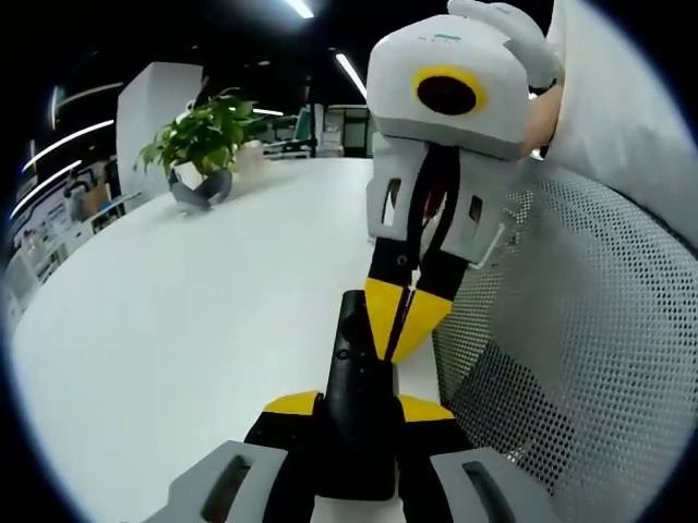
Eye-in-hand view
Question: Estimate how far from the lens the green potted plant at [203, 147] is.
Answer: 40.6 centimeters.

Question: what is the distance from camera to the white table at [196, 327] minus the distance to the black remote control at [358, 420]
Answer: 6.8 centimeters.

Question: How much more distant from the viewpoint is the surface at [273, 208] than the surface at [468, 293]?
Answer: 20.5 centimeters.

Question: What's the depth to the surface at [467, 148]?
Answer: 9.4 centimeters.

Question: Along the viewing direction, how far away is the surface at [364, 272]?
Answer: 23.7 centimeters.

Question: Give me the depth of the surface at [365, 234].
Answer: 31.7 centimeters.

Question: What's the depth to the surface at [284, 332]?
Answer: 16.6 centimeters.

Question: Distance of the surface at [280, 331] from the lens?
Answer: 16.6 centimeters.

